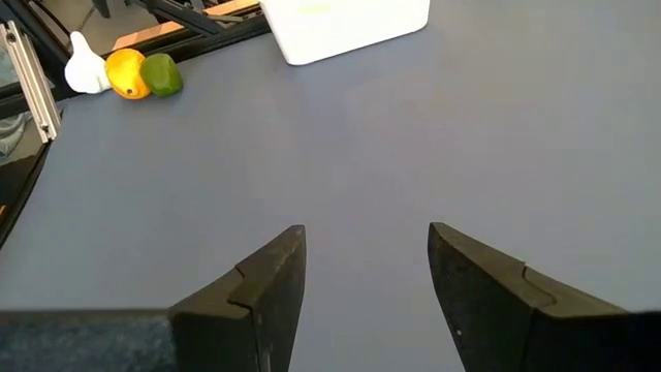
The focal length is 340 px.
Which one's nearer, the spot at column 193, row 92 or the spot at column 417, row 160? the spot at column 417, row 160
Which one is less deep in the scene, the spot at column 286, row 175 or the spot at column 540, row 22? the spot at column 286, row 175
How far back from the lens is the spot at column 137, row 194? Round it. 32 cm
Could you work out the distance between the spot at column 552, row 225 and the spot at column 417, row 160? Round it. 10 cm
